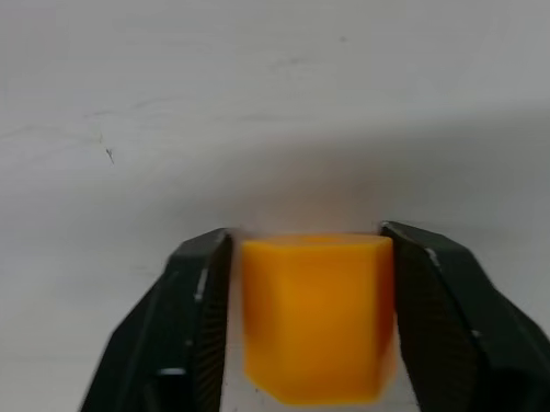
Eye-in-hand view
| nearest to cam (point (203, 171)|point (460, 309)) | point (460, 309) |
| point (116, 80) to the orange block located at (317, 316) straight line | 68 mm |
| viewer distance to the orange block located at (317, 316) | 79 mm |
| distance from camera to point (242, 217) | 97 mm |
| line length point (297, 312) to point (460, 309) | 29 mm |
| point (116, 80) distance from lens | 96 mm |
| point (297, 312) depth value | 79 mm |
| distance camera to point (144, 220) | 96 mm |
